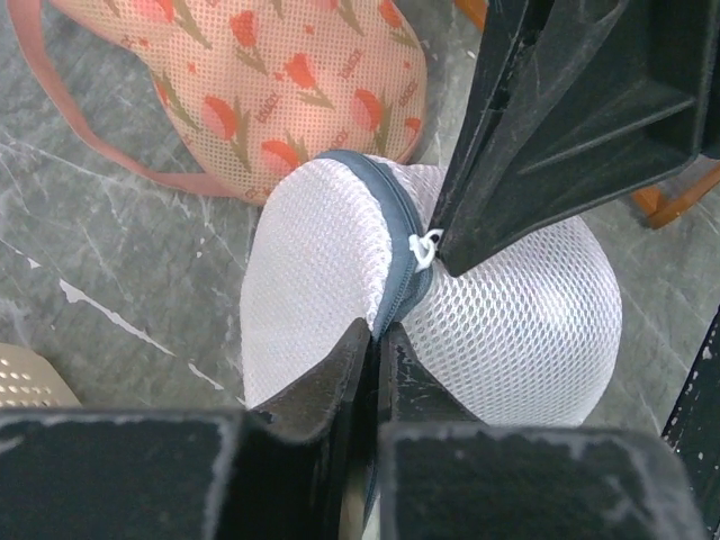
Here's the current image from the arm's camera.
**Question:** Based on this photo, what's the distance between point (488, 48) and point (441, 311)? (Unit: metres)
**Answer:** 0.077 metres

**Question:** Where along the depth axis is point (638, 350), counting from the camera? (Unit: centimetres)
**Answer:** 35.2 centimetres

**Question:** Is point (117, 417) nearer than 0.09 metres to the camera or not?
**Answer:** Yes

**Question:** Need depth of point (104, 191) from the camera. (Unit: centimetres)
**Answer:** 38.5 centimetres

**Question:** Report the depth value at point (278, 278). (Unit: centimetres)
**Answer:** 20.1 centimetres

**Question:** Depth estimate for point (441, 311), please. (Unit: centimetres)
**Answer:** 15.4 centimetres

